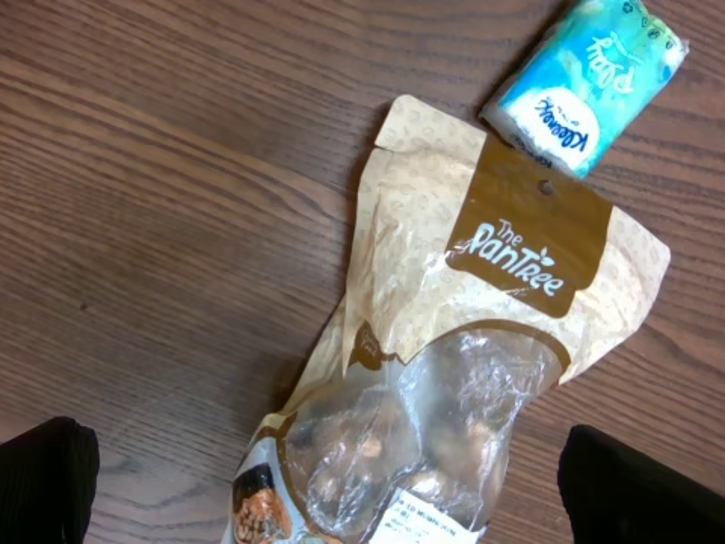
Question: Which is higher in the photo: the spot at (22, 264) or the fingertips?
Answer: the spot at (22, 264)

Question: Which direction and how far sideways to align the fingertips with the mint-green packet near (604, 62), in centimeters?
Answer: right: 12.0 cm

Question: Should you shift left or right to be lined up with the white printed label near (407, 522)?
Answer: right

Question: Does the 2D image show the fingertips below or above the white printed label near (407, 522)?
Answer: above

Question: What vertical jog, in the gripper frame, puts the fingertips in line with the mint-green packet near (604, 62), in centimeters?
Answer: up: 6.1 cm

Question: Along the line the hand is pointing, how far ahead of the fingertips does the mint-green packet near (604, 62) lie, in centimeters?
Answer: about 15.5 cm

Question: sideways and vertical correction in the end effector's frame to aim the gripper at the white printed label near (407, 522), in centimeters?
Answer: right: 3.8 cm, down: 12.1 cm

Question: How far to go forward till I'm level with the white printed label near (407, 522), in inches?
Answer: about 2.9 in

